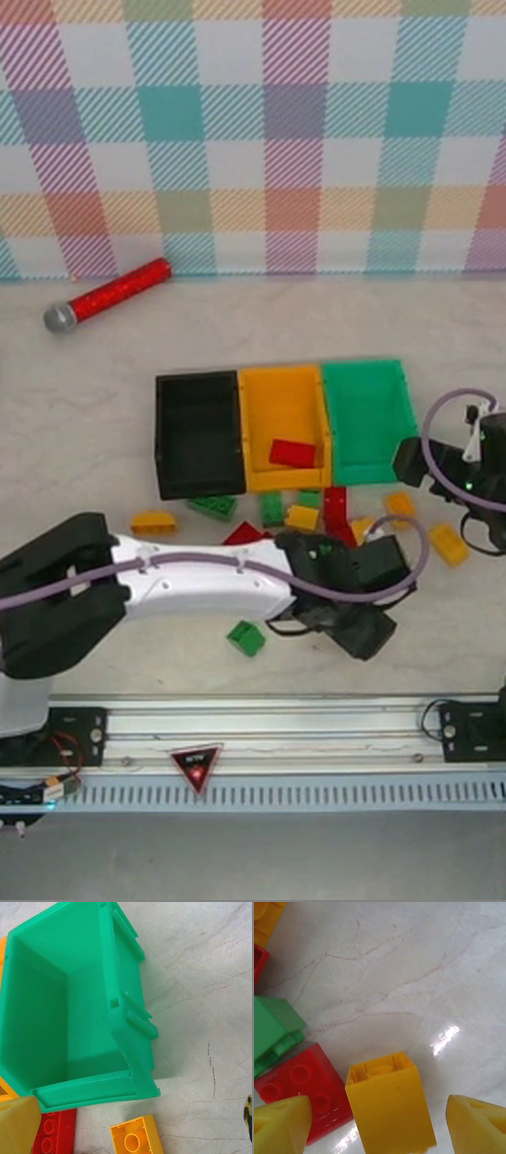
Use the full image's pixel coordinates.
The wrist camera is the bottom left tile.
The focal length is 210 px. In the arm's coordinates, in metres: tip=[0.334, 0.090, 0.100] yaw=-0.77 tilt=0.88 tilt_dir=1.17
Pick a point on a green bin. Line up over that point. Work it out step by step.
Green bin: at (72, 1007)
Spot straight below the gripper: (185, 1104)
Gap right in the picture ≈ -0.126 m
Gap up in the picture ≈ 0.111 m
Picture right, in the arm's axes = (cos(yaw), sin(yaw)) = (cos(-0.77), sin(-0.77)) = (0.718, -0.696)
Picture up, in the arm's axes = (-sin(yaw), cos(yaw)) = (0.696, 0.718)
Move = gap right · picture right + gap up · picture up = -0.126 · (0.718, -0.696) + 0.111 · (0.696, 0.718) = (-0.013, 0.167) m
New position = tip + move = (0.334, 0.090) + (-0.013, 0.167) = (0.321, 0.257) m
Length of the move = √((-0.013)² + 0.167²) = 0.168 m
Lined up before moving (within 0.02 m)? 0.168 ≥ 0.02, so no
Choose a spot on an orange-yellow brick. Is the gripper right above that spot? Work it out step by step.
Orange-yellow brick: at (133, 1138)
Spot straight below the gripper: (185, 1104)
Gap right in the picture ≈ -0.039 m
Gap up in the picture ≈ -0.025 m
Picture right, in the arm's axes = (cos(yaw), sin(yaw)) = (cos(-0.77), sin(-0.77)) = (0.718, -0.696)
Picture up, in the arm's axes = (-sin(yaw), cos(yaw)) = (0.696, 0.718)
Move = gap right · picture right + gap up · picture up = -0.039 · (0.718, -0.696) + (-0.025) · (0.696, 0.718) = (-0.045, 0.009) m
New position = tip + move = (0.334, 0.090) + (-0.045, 0.009) = (0.289, 0.099) m
Length of the move = √((-0.045)² + 0.009²) = 0.046 m
Lined up (within 0.02 m)? 0.046 ≥ 0.02, so no
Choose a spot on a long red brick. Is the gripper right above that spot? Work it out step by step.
Long red brick: at (54, 1130)
Spot straight below the gripper: (185, 1104)
Gap right in the picture ≈ -0.121 m
Gap up in the picture ≈ -0.022 m
Picture right, in the arm's axes = (cos(yaw), sin(yaw)) = (cos(-0.77), sin(-0.77)) = (0.718, -0.696)
Picture up, in the arm's axes = (-sin(yaw), cos(yaw)) = (0.696, 0.718)
Move = gap right · picture right + gap up · picture up = -0.121 · (0.718, -0.696) + (-0.022) · (0.696, 0.718) = (-0.102, 0.068) m
New position = tip + move = (0.334, 0.090) + (-0.102, 0.068) = (0.232, 0.158) m
Length of the move = √((-0.102)² + 0.068²) = 0.123 m
Lined up (within 0.02 m)? 0.123 ≥ 0.02, so no
